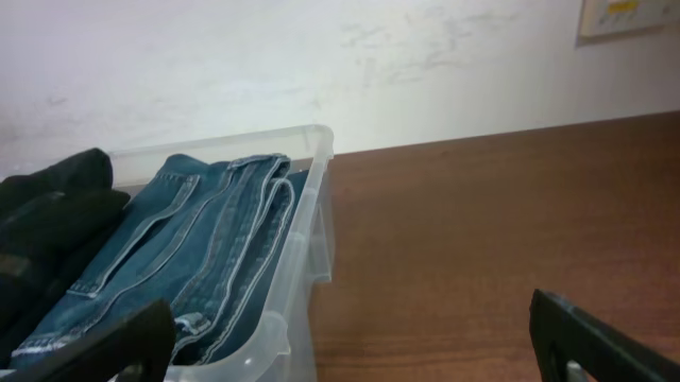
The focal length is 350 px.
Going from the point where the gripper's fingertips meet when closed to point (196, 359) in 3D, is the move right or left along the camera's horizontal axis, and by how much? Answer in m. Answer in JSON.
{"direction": "left", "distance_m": 0.075}

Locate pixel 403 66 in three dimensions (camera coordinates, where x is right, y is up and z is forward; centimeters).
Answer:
(10.7, 19.9, 55.2)

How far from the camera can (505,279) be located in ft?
1.04

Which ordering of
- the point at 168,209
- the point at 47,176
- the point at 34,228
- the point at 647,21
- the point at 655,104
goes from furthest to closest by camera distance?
the point at 655,104 → the point at 647,21 → the point at 47,176 → the point at 168,209 → the point at 34,228

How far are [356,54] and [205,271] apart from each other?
42.8 cm

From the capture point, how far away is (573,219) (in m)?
0.38

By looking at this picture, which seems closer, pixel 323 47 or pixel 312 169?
pixel 312 169

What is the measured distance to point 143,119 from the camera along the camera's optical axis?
0.61m

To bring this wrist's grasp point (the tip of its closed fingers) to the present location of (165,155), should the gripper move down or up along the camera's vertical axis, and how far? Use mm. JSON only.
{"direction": "up", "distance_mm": 73}

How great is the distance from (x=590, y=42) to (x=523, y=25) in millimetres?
110

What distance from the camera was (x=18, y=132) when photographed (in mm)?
634

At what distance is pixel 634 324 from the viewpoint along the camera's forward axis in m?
0.26

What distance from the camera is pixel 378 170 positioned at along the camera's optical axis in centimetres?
55.2

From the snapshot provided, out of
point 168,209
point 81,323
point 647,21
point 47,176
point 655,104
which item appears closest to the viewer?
point 81,323

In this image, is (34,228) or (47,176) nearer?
(34,228)

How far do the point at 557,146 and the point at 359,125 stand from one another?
1.031 feet

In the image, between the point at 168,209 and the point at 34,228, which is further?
the point at 168,209

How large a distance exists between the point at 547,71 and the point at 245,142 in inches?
19.30

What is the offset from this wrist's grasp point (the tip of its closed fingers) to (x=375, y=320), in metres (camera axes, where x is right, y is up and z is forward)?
(0.034, -0.080, 0.205)

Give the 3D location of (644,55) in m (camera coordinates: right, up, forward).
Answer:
(0.477, 0.208, 0.530)

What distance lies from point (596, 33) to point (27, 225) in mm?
718

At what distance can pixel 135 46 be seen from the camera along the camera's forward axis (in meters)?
0.55

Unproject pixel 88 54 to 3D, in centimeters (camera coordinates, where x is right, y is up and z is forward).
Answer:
(-40.8, 22.3, 56.2)

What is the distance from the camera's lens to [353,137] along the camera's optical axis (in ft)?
2.02

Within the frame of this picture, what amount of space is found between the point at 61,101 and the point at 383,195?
58.8cm

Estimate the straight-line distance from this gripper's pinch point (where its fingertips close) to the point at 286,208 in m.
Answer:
0.18

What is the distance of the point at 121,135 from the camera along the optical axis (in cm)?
63.0
